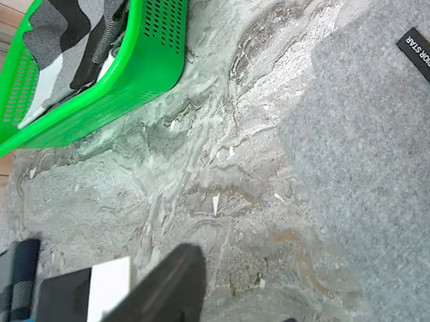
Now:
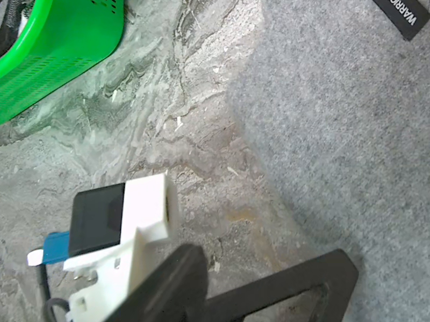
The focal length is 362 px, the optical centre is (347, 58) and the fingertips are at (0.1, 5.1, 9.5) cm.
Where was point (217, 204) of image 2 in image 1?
[263, 226]
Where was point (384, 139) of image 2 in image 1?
[417, 174]
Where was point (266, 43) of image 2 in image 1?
[316, 88]
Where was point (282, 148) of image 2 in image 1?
[328, 178]
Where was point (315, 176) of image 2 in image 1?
[356, 203]
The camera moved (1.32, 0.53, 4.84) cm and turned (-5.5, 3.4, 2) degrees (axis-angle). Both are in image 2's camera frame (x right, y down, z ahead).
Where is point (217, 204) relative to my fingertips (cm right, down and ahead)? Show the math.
In image 1: (263, 226)
Lens distortion: small
Corrected for the turn = (263, 226) rotated by (5.5, -3.4, -2) degrees = (249, 191)
Parallax in x = 249 - 217 = 32 px
Pixels from centre = 249 - 347 = -98 px
Depth = (focal length * move right - pixels from centre * move ahead) / parallax = (362 * 1.32 - (-98) * 4.84) / 32 = (477.84 - (-474.32)) / 32 = 952.16 / 32 = 29.8 cm
Right of the camera ≈ -10.7 cm
Down from the camera ≈ 11.2 cm
From the fingertips = (right, down, depth) - fingertips = (-10.7, 11.2, 29.8) - (0.1, 5.1, 9.5) = (-10.8, 6.1, 20.3) cm
Would the fingertips close on that exact spot? no
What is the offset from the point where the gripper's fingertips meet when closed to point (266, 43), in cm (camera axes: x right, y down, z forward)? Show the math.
In image 1: (316, 88)
Lens distortion: small
Corrected for the turn = (316, 88) rotated by (5.5, -3.4, -2) degrees = (295, 55)
Parallax in x = 295 - 266 = 29 px
Pixels from centre = 295 - 347 = -52 px
Depth = (focal length * move right - pixels from centre * move ahead) / parallax = (362 * 1.32 - (-52) * 4.84) / 29 = (477.84 - (-251.68)) / 29 = 729.52 / 29 = 25.2 cm
Right of the camera = (x - centre x) * depth / focal length = (266 - 347) * 25.2 / 362 = -5.6 cm
Down from the camera = (y - centre y) * depth / focal length = (43 - 58) * 25.2 / 362 = -1.0 cm
From the fingertips = (right, down, depth) - fingertips = (-5.6, -1.0, 25.2) - (0.1, 5.1, 9.5) = (-5.7, -6.1, 15.7) cm
Would the fingertips close on that exact spot? no
